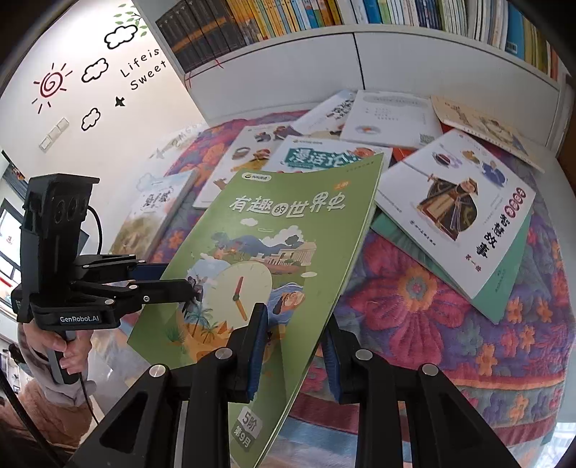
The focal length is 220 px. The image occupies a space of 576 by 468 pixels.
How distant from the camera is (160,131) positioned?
1.373 metres

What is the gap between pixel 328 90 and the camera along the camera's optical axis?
40.4cm

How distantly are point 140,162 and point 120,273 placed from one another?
712 millimetres

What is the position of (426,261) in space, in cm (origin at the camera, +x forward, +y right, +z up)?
(18.4, 13.0, -0.6)

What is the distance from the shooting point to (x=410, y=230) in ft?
0.650

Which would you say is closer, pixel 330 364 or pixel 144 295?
pixel 330 364

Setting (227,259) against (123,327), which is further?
(123,327)

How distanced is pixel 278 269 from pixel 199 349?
82 millimetres

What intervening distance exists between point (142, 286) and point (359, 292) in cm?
18.2

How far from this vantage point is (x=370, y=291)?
19.0 centimetres

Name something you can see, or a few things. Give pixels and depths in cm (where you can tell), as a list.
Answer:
- dark-robed warrior (457, 215): 18.6 cm
- bookshelf (324, 21)

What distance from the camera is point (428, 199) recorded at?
0.205 m

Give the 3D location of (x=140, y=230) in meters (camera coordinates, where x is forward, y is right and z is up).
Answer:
(0.337, -0.275, 0.044)

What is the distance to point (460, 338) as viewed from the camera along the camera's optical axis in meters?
0.141

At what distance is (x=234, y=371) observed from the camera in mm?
72

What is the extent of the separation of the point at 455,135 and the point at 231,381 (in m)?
0.383

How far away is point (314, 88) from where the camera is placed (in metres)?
0.409

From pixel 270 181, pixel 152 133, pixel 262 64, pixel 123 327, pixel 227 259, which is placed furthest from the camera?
pixel 152 133
